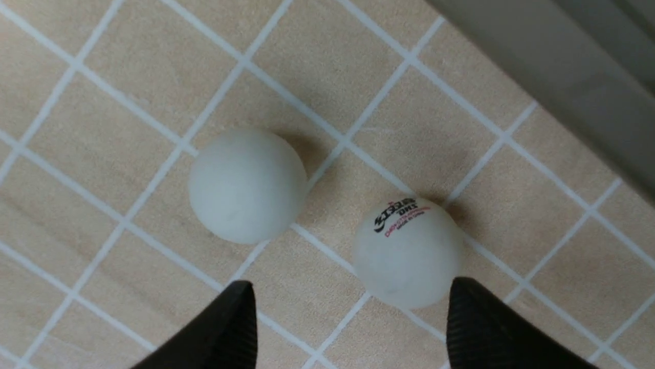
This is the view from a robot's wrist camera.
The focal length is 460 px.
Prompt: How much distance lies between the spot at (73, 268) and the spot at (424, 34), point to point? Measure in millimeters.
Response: I get 163 millimeters.

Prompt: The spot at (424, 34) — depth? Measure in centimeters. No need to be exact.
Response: Somewhere near 17 centimeters.

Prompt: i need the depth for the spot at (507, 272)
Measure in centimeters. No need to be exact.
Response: It's 19 centimeters away.

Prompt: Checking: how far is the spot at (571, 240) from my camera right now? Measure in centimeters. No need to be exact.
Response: The depth is 19 centimeters.

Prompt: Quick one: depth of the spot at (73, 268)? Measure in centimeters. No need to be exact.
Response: The depth is 19 centimeters.

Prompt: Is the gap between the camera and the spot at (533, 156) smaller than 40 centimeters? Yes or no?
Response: yes

